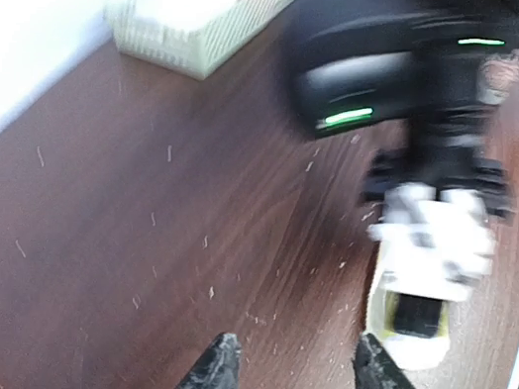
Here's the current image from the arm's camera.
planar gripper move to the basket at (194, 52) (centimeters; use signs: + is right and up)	-12.8, 6.9
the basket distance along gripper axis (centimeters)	35.7
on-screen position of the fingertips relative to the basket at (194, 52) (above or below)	below
